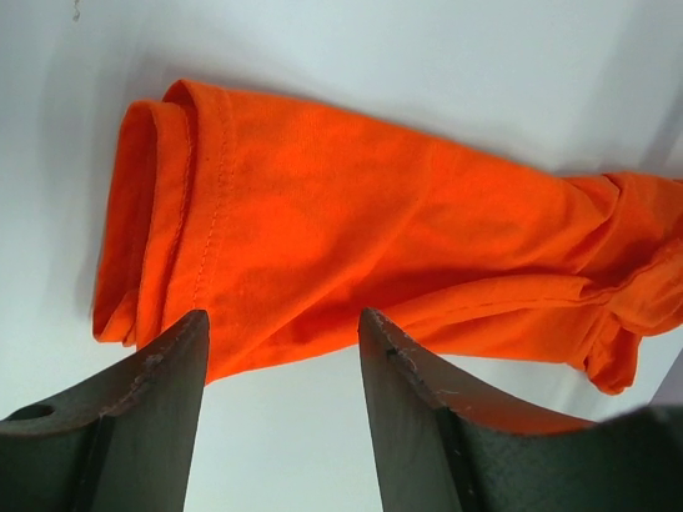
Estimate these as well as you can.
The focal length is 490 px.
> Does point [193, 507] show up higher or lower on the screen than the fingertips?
lower
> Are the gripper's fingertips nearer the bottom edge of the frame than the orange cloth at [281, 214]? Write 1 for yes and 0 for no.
1
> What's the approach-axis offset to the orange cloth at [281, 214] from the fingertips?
about 6.8 cm
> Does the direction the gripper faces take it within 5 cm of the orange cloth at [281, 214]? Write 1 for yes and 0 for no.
1
